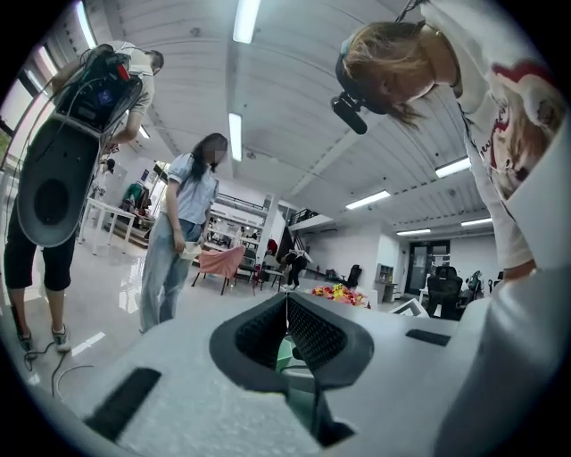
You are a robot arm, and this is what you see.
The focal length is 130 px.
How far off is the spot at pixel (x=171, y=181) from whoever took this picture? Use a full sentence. The distance from the camera to the spot at pixel (x=171, y=181) is 0.67 meters.
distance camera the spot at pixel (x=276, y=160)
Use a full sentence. The distance between the lens and the spot at pixel (x=276, y=160) is 2.88 meters.
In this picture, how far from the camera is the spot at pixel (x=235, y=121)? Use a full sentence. The spot at pixel (x=235, y=121) lies at roughly 1.65 meters from the camera.
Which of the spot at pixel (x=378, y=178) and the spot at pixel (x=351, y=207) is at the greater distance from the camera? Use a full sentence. Of the spot at pixel (x=378, y=178) and the spot at pixel (x=351, y=207), the more remote from the camera is the spot at pixel (x=351, y=207).
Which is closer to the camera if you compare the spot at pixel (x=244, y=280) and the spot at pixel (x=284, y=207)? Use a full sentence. In the depth comparison of the spot at pixel (x=244, y=280) and the spot at pixel (x=284, y=207), the closer one is the spot at pixel (x=244, y=280).
